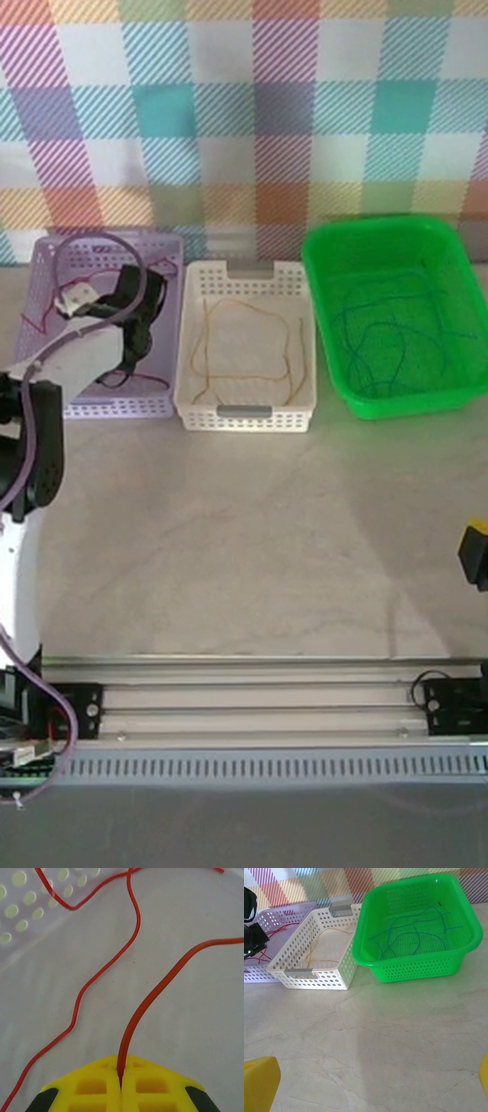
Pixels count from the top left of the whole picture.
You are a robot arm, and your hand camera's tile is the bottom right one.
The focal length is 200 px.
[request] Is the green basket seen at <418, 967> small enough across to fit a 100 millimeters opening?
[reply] No
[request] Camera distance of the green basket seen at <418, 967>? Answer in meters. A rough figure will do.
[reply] About 0.41 meters from the camera.
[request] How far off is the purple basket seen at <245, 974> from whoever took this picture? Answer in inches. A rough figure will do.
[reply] About 23 inches from the camera.
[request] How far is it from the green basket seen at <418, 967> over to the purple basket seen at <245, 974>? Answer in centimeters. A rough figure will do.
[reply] About 50 centimeters.
